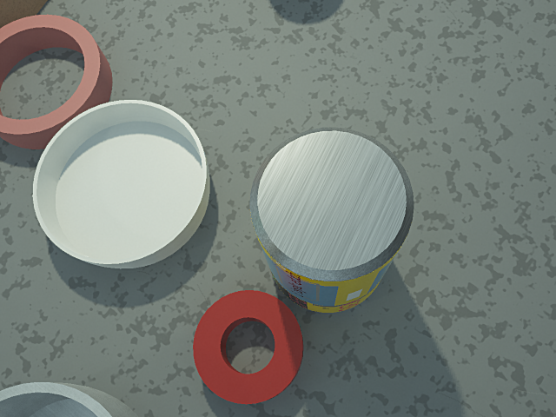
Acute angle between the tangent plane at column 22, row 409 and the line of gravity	6°
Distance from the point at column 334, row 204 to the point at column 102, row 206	18.7 cm
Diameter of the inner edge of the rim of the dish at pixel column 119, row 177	10.8 cm
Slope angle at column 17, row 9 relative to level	90°
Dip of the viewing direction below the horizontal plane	71°
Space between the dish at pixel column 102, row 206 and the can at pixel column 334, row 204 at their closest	4.6 cm
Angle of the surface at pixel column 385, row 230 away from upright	90°
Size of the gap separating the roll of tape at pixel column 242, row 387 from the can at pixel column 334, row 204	0.5 cm
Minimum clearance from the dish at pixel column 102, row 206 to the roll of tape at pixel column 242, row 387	4.5 cm
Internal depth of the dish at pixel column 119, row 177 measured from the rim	2.2 cm
